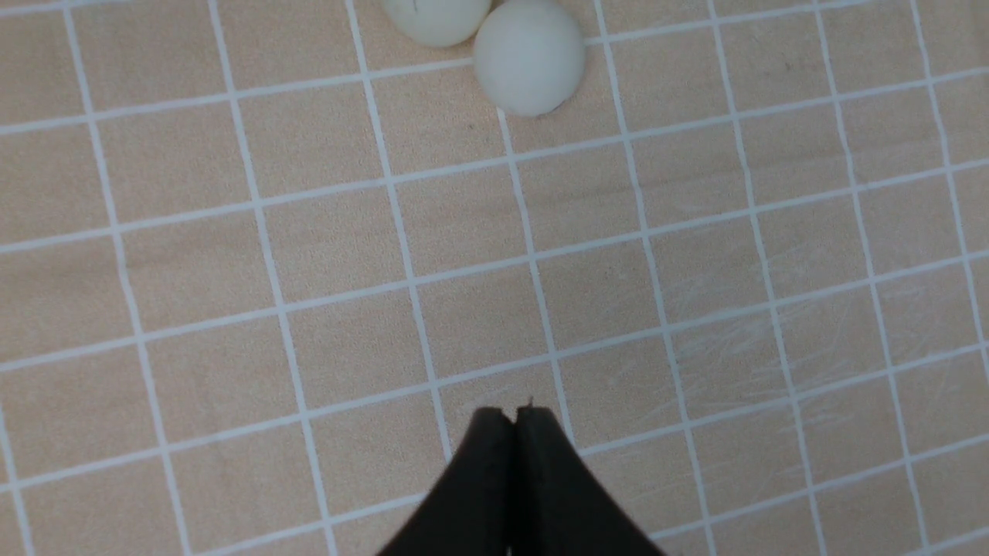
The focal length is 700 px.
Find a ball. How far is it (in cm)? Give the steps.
Pixel: (530, 56)
Edge pixels: (474, 58), (585, 58)
Span in the image = 585 - 474 = 111 px
True span ≈ 3.9 cm
Depth = focal length · true span / span in the image = 700 · 3.9 / 111 = 24.6 cm
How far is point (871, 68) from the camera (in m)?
0.298
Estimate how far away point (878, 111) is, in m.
0.298
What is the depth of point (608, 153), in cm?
27.5
